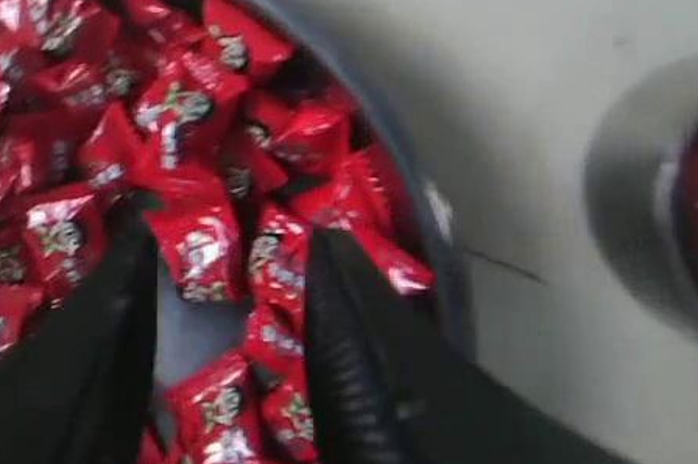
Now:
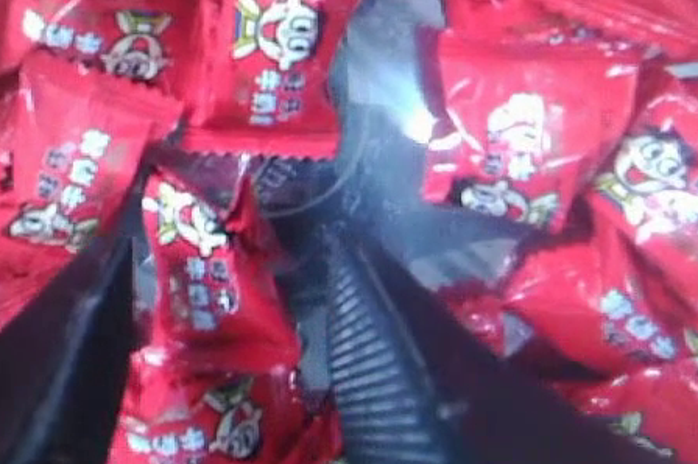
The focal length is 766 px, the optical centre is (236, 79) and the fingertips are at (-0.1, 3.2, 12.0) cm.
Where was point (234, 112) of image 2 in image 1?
[61, 284]
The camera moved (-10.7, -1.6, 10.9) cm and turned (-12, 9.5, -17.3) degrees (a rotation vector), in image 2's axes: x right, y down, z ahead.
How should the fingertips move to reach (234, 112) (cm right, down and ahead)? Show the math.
Match in image 1: (61, 284)
Lens distortion: small
Without the rotation = (61, 284) rotated by (12, -9.5, 17.3) degrees = (-103, 46)
Shift in x = -103 - 234 = -337 px
Pixels from centre = -103 - 236 = -339 px
Depth = (focal length × move right - pixels from centre × move ahead) / shift = (766 × (-10.7) - (-339) × 10.9) / (-337) = (-8196.2 - (-3695.1)) / (-337) = -4501.1 / (-337) = 13.4 cm
Right of the camera = (x - centre x) × depth / focal length = (234 - 236) × 13.4 / 766 = 0.0 cm
Down from the camera = (y - centre y) × depth / focal length = (112 - 79) × 13.4 / 766 = 0.6 cm
Offset = (right, down, depth) - fingertips = (0.0, 0.6, 13.4) - (-0.1, 3.2, 12.0) = (0.1, -2.6, 1.4) cm
Would the fingertips close on that exact spot? no
